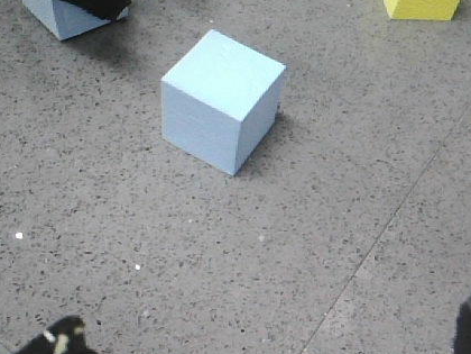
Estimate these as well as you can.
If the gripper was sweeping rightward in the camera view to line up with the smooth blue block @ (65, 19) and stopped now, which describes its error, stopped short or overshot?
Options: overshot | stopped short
overshot

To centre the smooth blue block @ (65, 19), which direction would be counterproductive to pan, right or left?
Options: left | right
right

